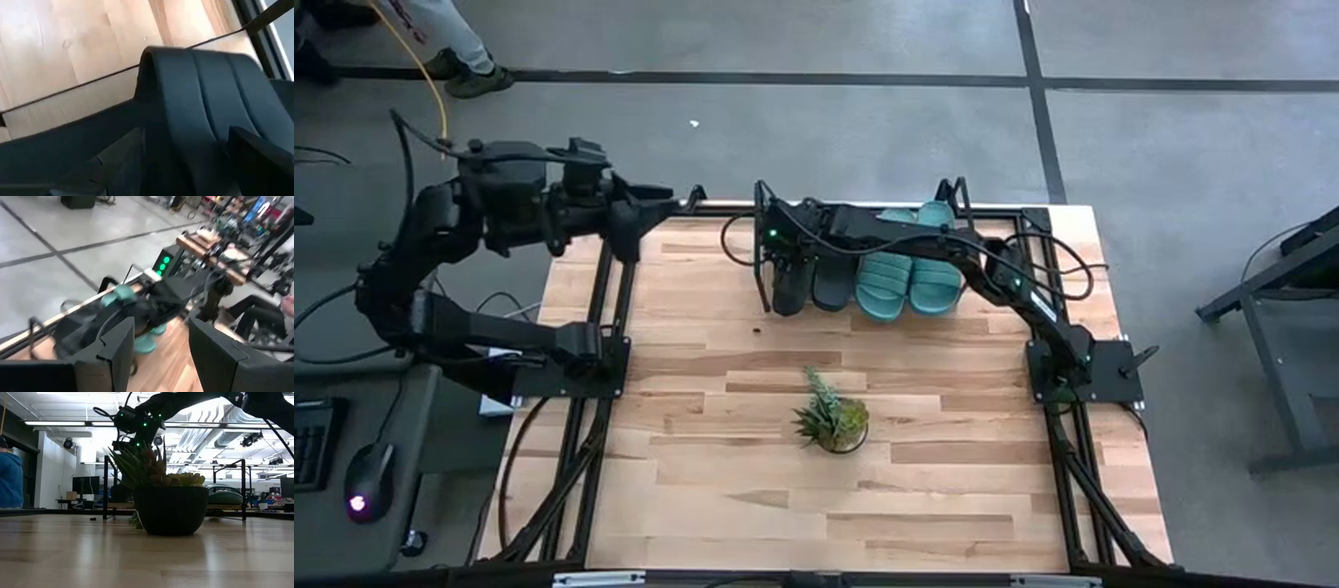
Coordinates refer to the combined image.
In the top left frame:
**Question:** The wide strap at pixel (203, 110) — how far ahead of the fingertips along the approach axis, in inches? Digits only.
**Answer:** 0.5

